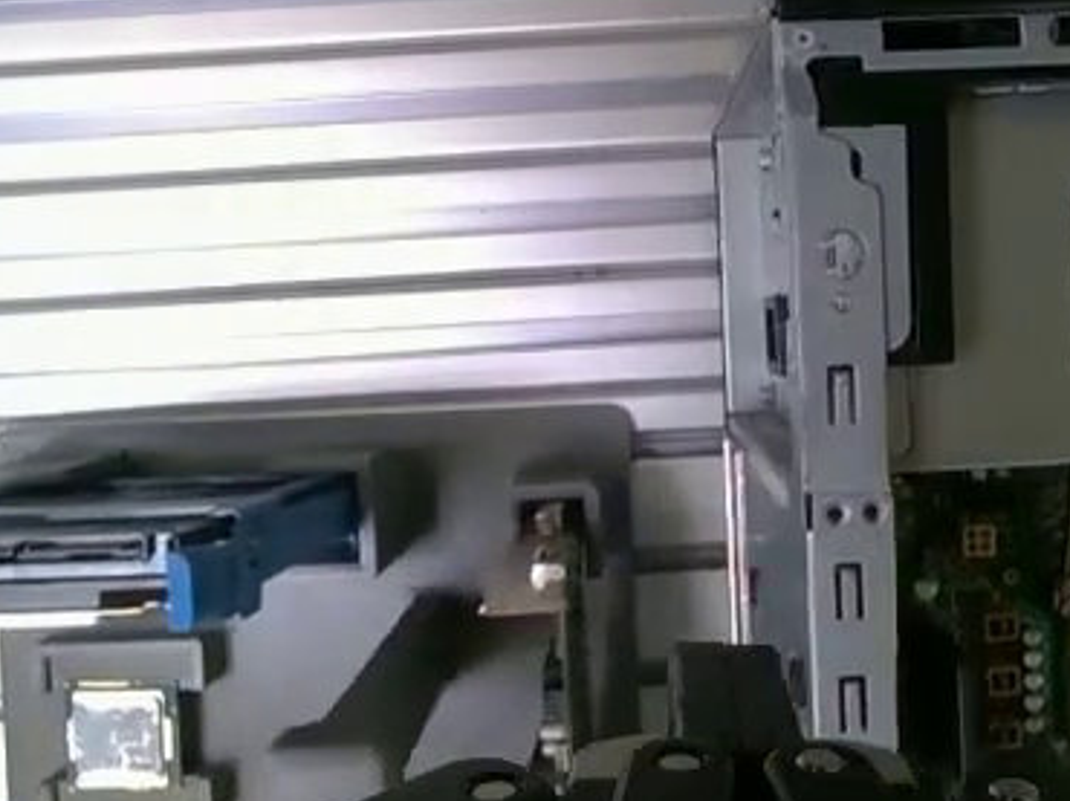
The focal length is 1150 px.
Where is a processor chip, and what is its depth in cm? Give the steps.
Pixel: (117, 724)
Endpoints: (67, 737), (174, 737)
Apparent size = 174 - 67 = 107 px
Physical size ≈ 3.5 cm
Distance from the camera = focal length · physical size / apparent size = 1150 · 3.5 / 107 = 37.6 cm
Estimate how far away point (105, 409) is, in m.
0.388
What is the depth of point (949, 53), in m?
0.221
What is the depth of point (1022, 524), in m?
0.377
